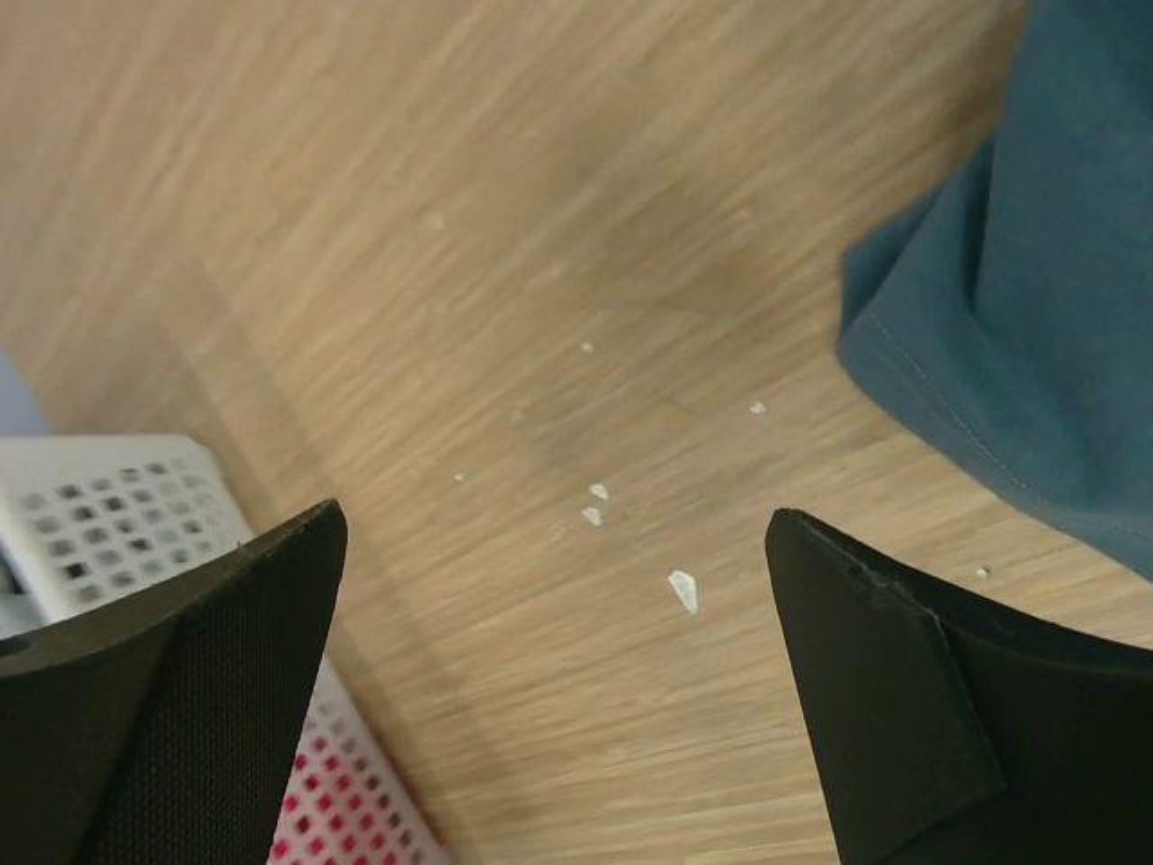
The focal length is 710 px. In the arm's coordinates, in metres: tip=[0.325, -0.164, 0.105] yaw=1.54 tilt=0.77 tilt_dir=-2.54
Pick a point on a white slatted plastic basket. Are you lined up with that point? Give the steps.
White slatted plastic basket: pixel (105, 514)
Where the gripper would land if lowered straight down: (703, 427)
Error right in the image ≈ -0.230 m
Error up in the image ≈ -0.052 m
Image right, in the arm's axes = (cos(yaw), sin(yaw)) = (cos(1.54), sin(1.54)) = (0.031, 1.000)
Image up, in the arm's axes = (-sin(yaw), cos(yaw)) = (-1.000, 0.031)
Move = error right · image right + error up · image up = -0.230 · (0.031, 1.000) + (-0.052) · (-1.000, 0.031) = (0.045, -0.232) m
New position = tip + move = (0.325, -0.164) + (0.045, -0.232) = (0.370, -0.396) m
Distance to move = √(0.045² + (-0.232)²) = 0.236 m
Lined up (within 0.02 m)? 0.236 ≥ 0.02, so no
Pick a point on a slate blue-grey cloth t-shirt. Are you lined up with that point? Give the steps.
Slate blue-grey cloth t-shirt: pixel (998, 316)
Where the gripper would land if lowered straight down: (703, 427)
Error right in the image ≈ 0.076 m
Error up in the image ≈ 0.041 m
Image right, in the arm's axes = (cos(yaw), sin(yaw)) = (cos(1.54), sin(1.54)) = (0.031, 1.000)
Image up, in the arm's axes = (-sin(yaw), cos(yaw)) = (-1.000, 0.031)
Move = error right · image right + error up · image up = 0.076 · (0.031, 1.000) + 0.041 · (-1.000, 0.031) = (-0.039, 0.077) m
New position = tip + move = (0.325, -0.164) + (-0.039, 0.077) = (0.286, -0.087) m
Distance to move = √((-0.039)² + 0.077²) = 0.086 m
Lined up (within 0.02 m)? 0.086 ≥ 0.02, so no
